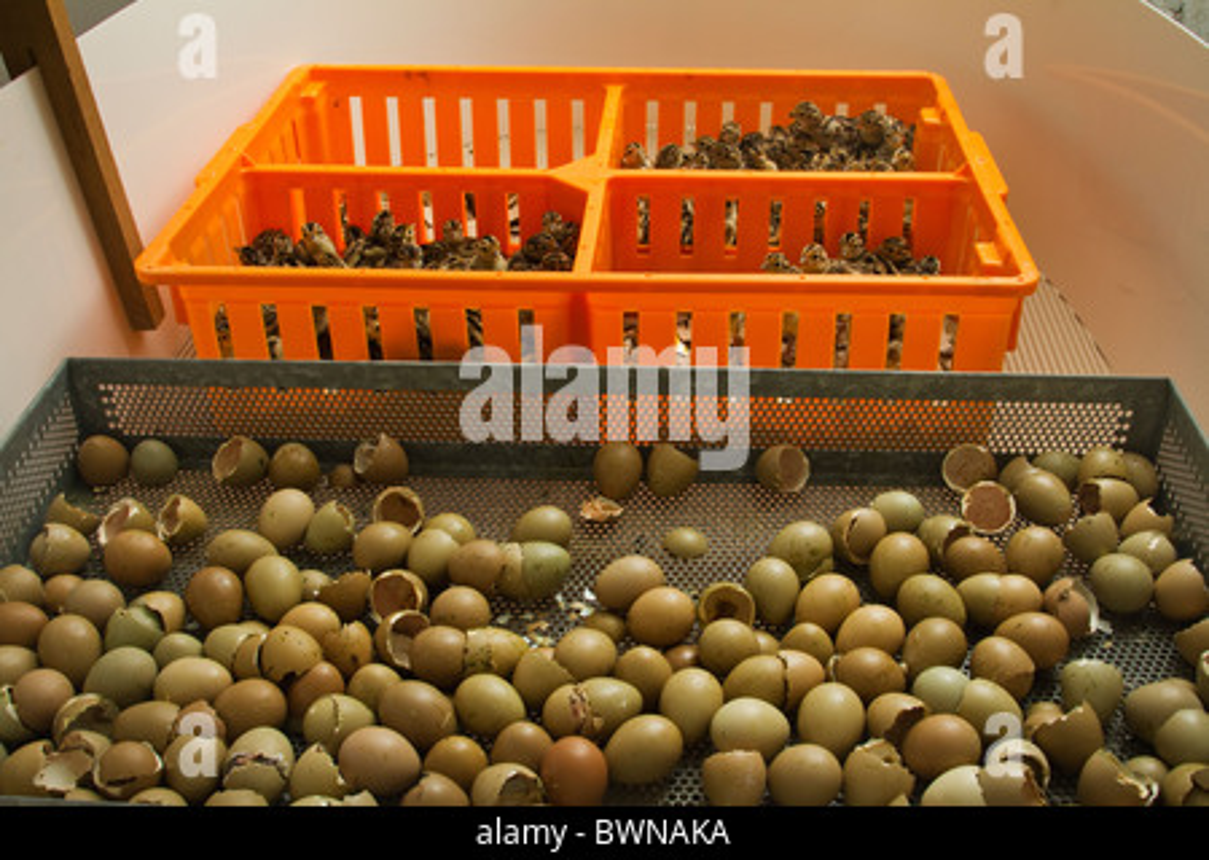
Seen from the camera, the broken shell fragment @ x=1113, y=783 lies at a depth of 0.914 metres.
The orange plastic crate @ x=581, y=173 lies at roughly 1.275 metres from the camera.
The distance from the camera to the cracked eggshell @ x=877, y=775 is 0.922 metres.
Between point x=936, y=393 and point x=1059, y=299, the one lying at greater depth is point x=1059, y=299.
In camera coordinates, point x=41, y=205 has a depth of 1.133 metres.
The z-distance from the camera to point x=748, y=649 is 0.988 metres.
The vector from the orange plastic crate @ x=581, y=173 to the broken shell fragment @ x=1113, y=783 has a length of 0.579 metres.
